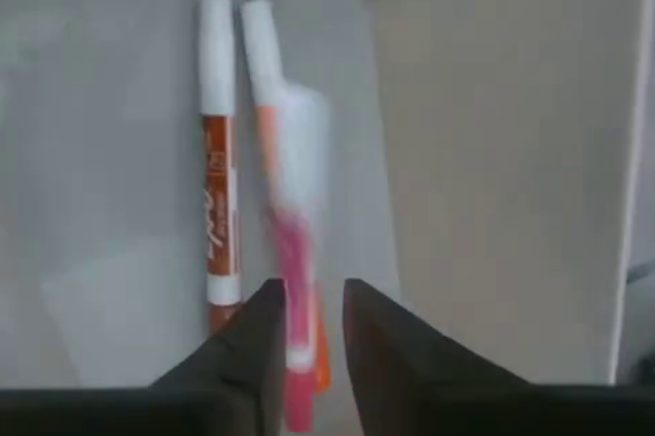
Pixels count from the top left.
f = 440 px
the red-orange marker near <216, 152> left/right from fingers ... 2.8 centimeters left
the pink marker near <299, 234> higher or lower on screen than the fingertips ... Higher
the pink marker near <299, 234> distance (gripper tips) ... 4.8 centimeters
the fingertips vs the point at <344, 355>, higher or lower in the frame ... Higher
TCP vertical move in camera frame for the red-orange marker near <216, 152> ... Up
